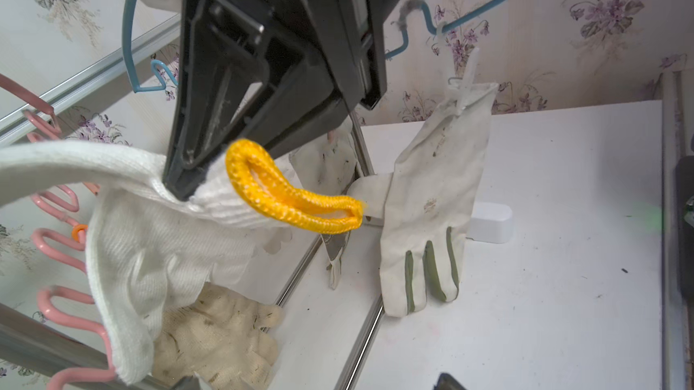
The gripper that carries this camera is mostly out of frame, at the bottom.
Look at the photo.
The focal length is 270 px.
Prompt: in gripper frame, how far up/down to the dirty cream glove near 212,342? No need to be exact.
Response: It's 13 cm down in the gripper's frame.

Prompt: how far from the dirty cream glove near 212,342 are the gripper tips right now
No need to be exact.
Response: 22 cm from the fingertips.

